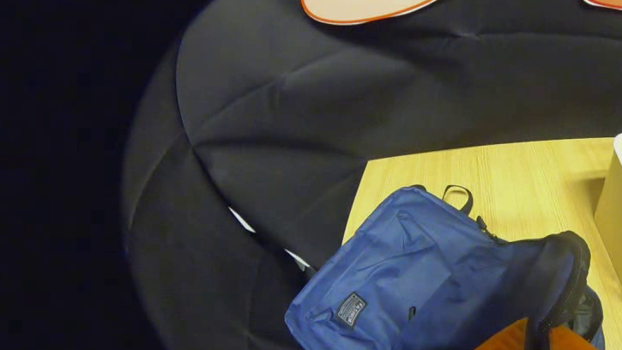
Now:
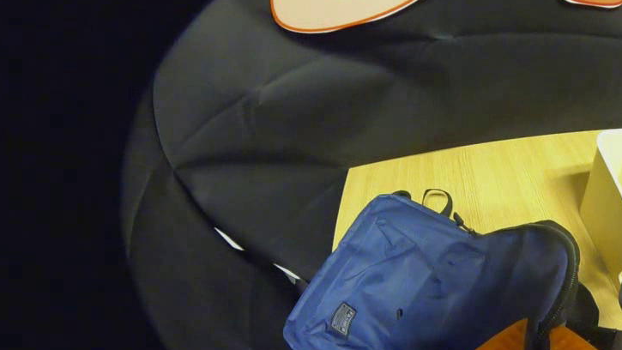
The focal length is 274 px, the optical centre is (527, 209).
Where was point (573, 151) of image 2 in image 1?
[591, 156]
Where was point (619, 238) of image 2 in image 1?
out of view
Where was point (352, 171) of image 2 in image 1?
[371, 163]
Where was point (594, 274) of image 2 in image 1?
[604, 280]
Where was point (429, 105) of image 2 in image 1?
[450, 103]
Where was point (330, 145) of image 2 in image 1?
[351, 135]
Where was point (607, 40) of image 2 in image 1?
out of view
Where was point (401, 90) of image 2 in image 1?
[423, 86]
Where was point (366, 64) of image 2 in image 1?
[390, 59]
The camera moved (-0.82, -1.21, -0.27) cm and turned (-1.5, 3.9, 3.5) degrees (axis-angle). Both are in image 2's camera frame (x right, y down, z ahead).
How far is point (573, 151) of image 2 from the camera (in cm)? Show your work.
Same point in image 1: (591, 156)
Lens distortion: too large to triangulate
Estimated depth ≈ 63.5 cm
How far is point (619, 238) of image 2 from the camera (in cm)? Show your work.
Same point in image 1: out of view, so can't triangulate
Estimated depth ≈ 38.6 cm
